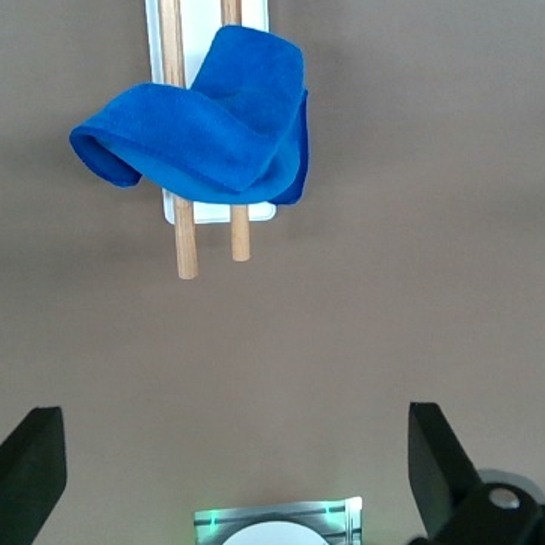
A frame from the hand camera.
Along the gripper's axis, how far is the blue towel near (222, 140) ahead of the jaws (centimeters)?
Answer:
20.9
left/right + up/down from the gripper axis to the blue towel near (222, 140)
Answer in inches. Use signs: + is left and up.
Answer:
[0.9, 3.1]
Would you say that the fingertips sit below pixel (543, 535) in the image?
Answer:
no
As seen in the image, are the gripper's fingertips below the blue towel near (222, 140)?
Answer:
yes
